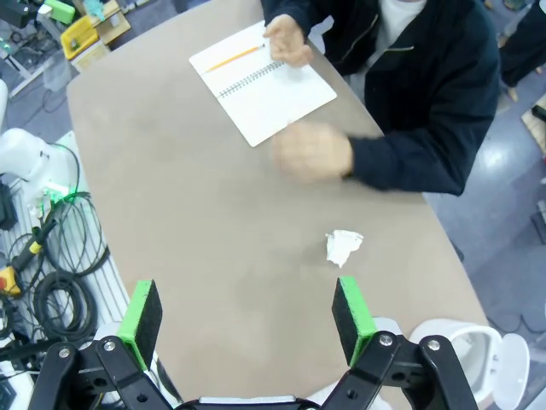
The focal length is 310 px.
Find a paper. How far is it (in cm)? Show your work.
Location: (344, 243)
Edge pixels: (326, 259), (351, 231)
Size in pixels = √((351 - 326)² + (259 - 231)²) = 38 px
Physical size ≈ 6.6 cm
Depth = focal length × physical size / size in pixels = 310 × 6.6 / 38 = 53.8 cm
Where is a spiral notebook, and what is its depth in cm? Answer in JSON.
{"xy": [264, 94], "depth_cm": 61.1}
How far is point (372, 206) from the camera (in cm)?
55.6
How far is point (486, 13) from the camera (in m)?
0.37
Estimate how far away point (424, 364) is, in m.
0.08
